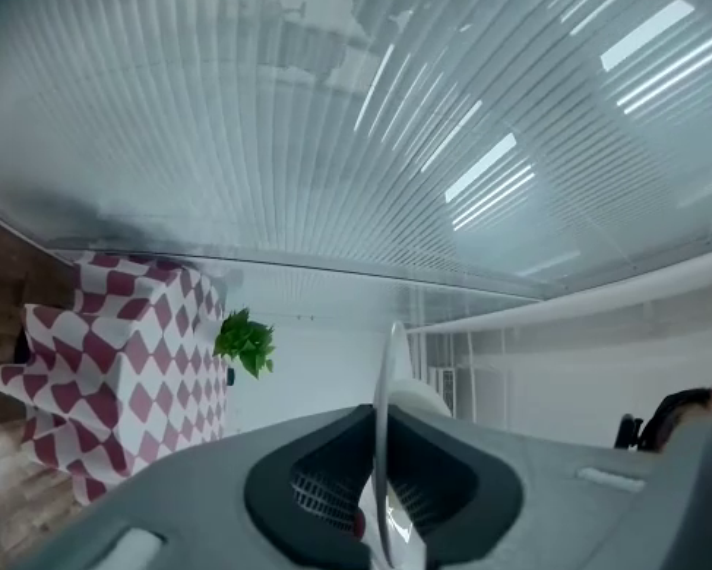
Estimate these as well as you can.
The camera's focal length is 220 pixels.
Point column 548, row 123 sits 19 cm from the camera.
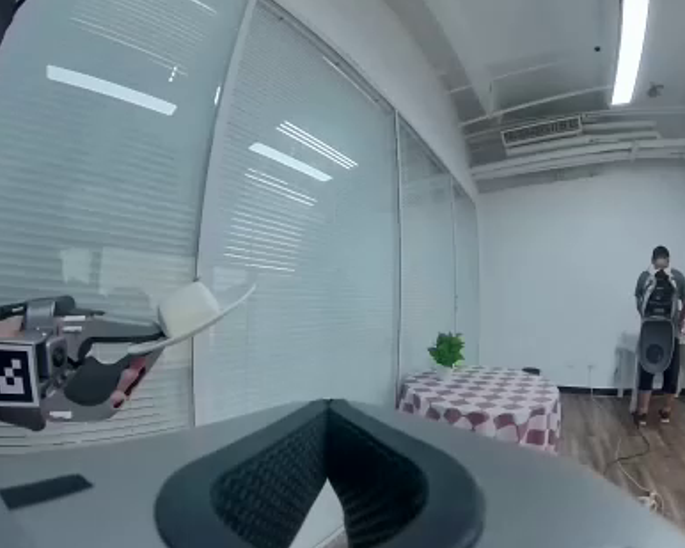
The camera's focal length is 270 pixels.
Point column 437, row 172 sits 215 cm from the camera.
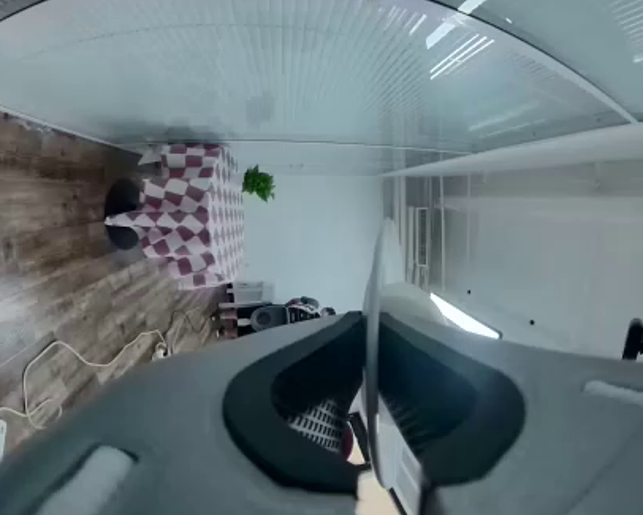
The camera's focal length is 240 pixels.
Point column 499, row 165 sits 178 cm from the camera.
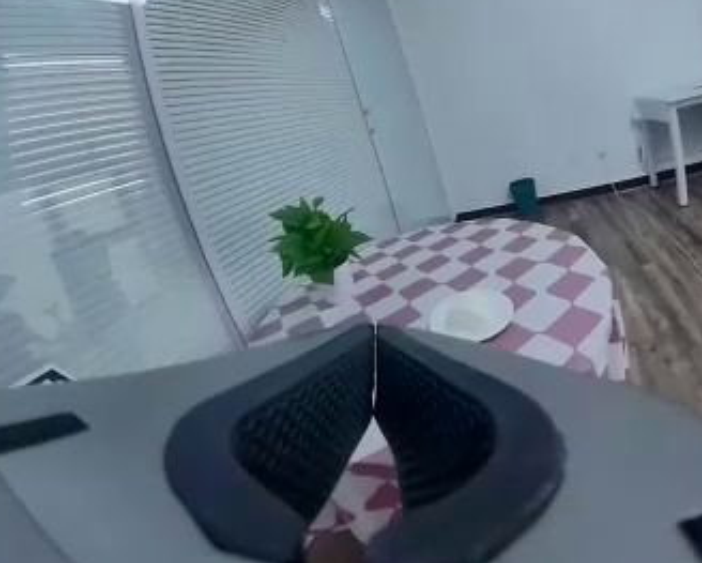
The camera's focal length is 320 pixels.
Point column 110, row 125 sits 55 cm from the camera.
